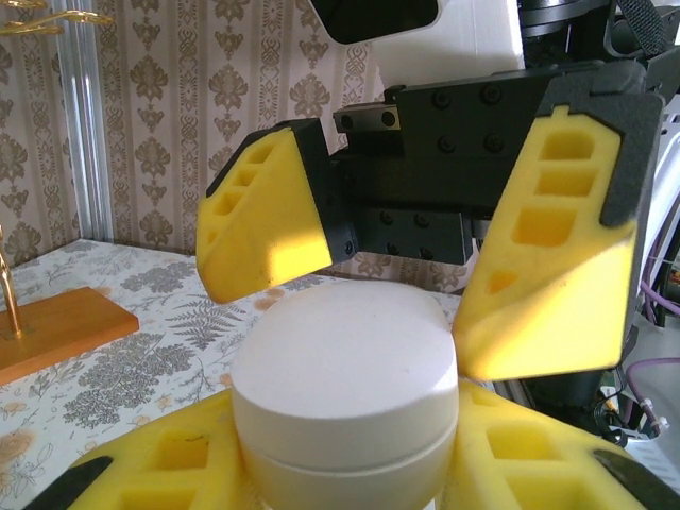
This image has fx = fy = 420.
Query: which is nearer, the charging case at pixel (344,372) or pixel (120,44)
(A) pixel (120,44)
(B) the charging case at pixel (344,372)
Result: B
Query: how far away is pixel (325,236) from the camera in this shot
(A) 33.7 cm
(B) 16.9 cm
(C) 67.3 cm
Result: B
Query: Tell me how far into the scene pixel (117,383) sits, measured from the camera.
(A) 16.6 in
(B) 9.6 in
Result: A
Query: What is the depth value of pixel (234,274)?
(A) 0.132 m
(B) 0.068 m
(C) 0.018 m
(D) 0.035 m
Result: A
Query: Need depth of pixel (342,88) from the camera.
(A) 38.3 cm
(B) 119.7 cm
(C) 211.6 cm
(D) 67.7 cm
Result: D
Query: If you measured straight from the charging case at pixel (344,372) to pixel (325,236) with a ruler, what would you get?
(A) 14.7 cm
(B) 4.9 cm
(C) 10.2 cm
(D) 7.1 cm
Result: C
